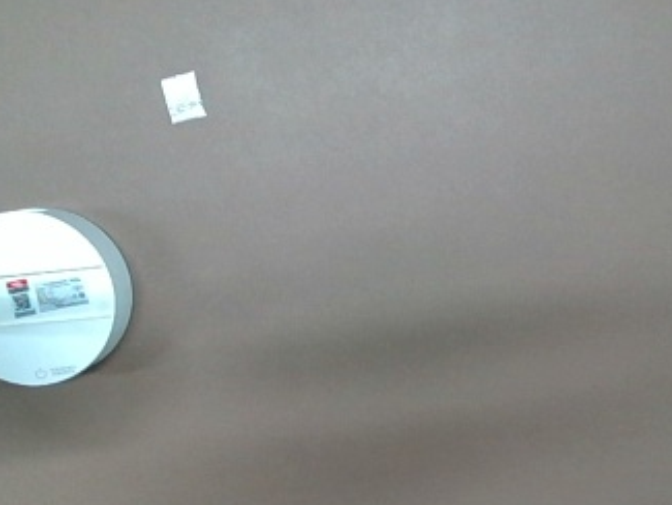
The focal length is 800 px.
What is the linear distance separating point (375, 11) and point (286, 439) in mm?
301

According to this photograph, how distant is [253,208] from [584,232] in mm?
228

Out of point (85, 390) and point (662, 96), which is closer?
point (662, 96)

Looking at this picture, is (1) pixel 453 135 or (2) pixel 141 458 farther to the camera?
(2) pixel 141 458

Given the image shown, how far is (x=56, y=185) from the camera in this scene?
1.864 ft

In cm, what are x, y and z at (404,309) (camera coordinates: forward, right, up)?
(55.9, 4.8, -4.0)

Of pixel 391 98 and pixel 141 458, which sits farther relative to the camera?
pixel 141 458

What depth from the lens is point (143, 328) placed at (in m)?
0.573

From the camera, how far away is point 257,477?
1.895ft

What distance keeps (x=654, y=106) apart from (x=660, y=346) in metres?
0.165

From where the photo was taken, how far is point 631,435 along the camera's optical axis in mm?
554

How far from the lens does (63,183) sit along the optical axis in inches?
22.35

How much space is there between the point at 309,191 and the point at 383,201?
5.1 centimetres

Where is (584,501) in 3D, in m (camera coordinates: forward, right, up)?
(0.561, 0.182, -0.182)

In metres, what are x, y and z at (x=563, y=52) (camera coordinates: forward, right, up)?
(0.535, 0.152, 0.132)

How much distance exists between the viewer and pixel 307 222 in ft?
1.830

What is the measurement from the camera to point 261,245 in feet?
1.843

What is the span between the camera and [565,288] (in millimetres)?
549

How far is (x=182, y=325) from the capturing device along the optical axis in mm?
571

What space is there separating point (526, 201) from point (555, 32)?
112 millimetres

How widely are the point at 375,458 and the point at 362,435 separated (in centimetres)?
1.9
